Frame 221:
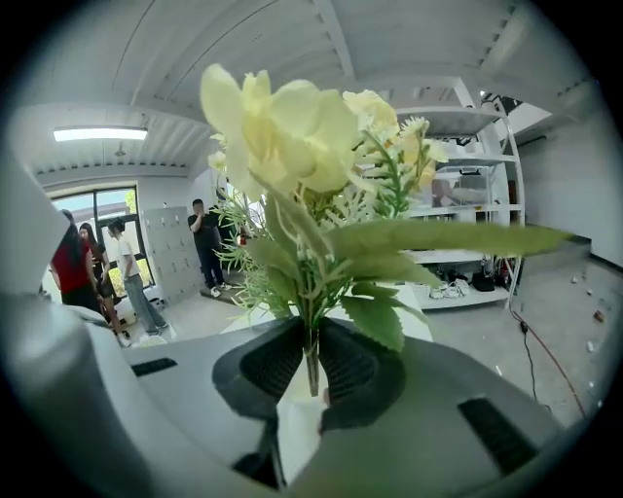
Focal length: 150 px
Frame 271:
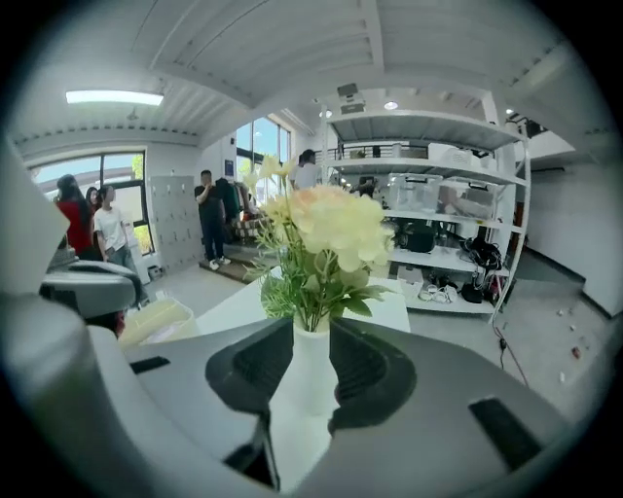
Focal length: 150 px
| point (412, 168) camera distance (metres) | 1.03 |
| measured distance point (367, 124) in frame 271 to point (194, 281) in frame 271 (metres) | 3.12 |
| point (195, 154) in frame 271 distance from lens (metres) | 2.54 |
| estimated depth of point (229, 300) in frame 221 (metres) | 2.06 |
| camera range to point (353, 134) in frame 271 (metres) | 1.33 |
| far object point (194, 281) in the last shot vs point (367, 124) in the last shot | point (194, 281) in the last shot |
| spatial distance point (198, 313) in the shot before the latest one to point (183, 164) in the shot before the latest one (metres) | 3.16 |
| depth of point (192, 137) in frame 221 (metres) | 1.71 |
